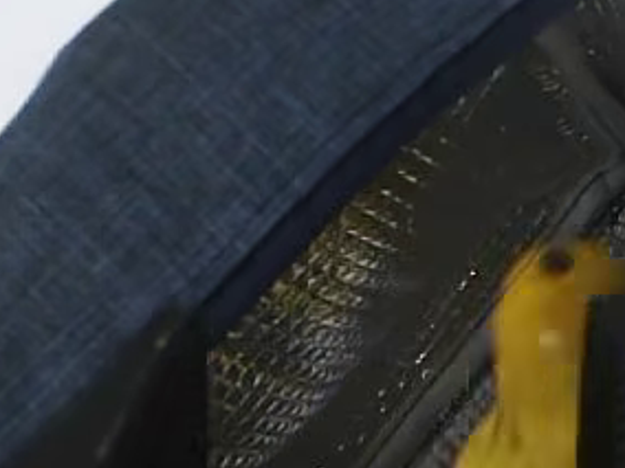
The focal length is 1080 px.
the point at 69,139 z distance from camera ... 16.1 centimetres
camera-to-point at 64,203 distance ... 15.7 centimetres
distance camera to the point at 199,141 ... 15.0 centimetres
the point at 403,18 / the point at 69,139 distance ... 5.3 centimetres
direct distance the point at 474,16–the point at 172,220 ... 4.9 centimetres
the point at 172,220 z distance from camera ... 14.7 centimetres
